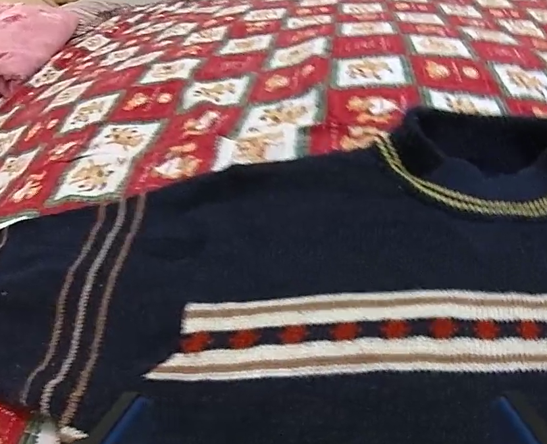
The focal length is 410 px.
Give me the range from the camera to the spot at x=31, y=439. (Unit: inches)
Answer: Approximately 6.8 inches.
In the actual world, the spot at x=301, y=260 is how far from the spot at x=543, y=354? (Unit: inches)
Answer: Approximately 5.7 inches.
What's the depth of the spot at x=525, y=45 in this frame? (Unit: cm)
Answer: About 48.4 centimeters.
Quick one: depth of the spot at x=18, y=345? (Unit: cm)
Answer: It's about 22.0 centimeters away.
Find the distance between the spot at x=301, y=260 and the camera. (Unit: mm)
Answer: It's about 231 millimeters away.
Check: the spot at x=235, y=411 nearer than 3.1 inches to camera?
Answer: no
